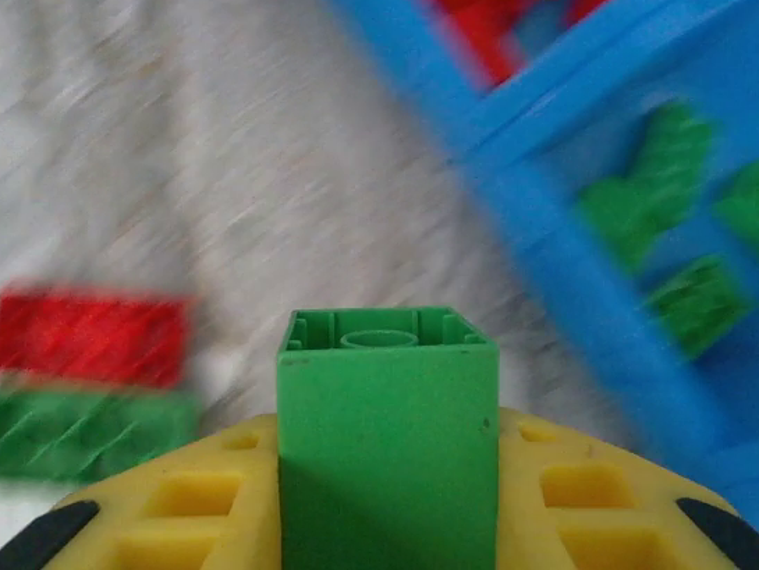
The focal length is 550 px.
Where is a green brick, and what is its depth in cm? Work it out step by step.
Pixel: (389, 443)
Endpoints: (279, 438), (497, 438)
Size in pixels = 497 - 279 = 218 px
Real size ≈ 2.9 cm
Distance from the camera = focal length * real size / size in pixels = 550 * 2.9 / 218 = 7.3 cm
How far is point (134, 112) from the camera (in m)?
0.23
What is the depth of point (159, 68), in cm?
24.0
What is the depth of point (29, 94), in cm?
22.3
